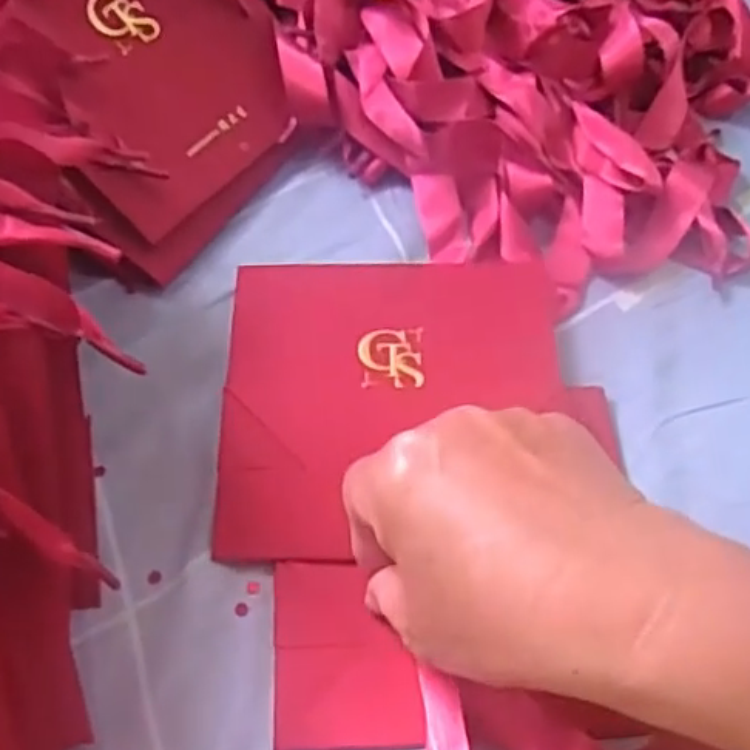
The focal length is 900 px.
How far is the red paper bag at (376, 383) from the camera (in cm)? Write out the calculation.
Edges: (222, 407), (562, 407)
Real size ≈ 14.0 cm
Apparent size = 562 − 222 = 340 px
Distance = focal length × real size / apparent size = 900 × 14.0 / 340 = 37.1 cm
